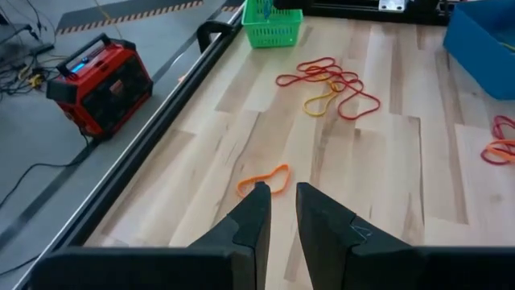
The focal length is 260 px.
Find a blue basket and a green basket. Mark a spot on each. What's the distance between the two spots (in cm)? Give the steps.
Blue basket: at (469, 23), depth ≈ 40.8 cm
Green basket: at (272, 32), depth ≈ 49.1 cm
Offset across the image ≈ 30.8 cm
Depth offset = 49.1 − 40.8 = 8.3 cm
Straight-line distance = √(offset across the image² + depth offset²) = √(30.8² + 8.3²) = 31.9 cm
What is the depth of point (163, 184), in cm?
33.9
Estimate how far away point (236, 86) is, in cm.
45.3
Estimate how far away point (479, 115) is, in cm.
36.7
